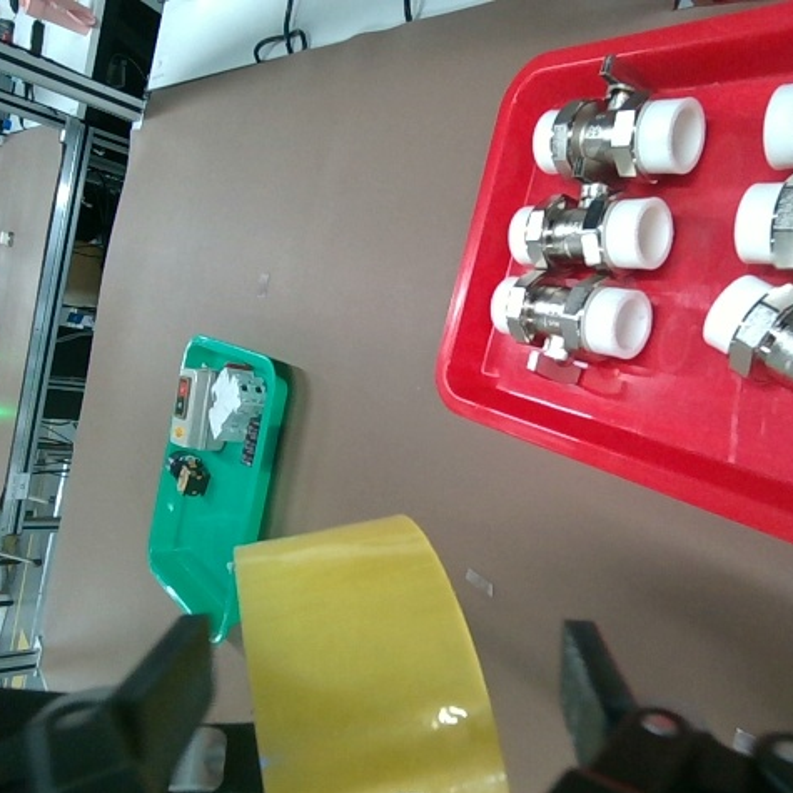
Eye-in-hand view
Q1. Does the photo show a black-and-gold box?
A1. no

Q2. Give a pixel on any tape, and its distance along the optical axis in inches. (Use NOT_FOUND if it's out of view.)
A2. <371, 668>, 6 in

